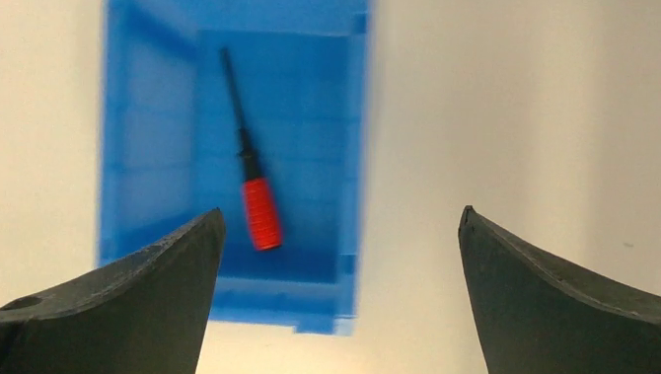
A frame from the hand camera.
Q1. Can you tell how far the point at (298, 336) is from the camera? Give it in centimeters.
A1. About 36.2 cm

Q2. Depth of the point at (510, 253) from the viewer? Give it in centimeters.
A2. About 10.4 cm

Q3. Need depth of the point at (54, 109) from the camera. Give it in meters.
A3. About 0.360 m

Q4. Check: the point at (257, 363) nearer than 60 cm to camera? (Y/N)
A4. Y

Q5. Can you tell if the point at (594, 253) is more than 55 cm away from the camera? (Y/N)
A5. N

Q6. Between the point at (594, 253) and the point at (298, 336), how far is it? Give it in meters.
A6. About 0.255 m

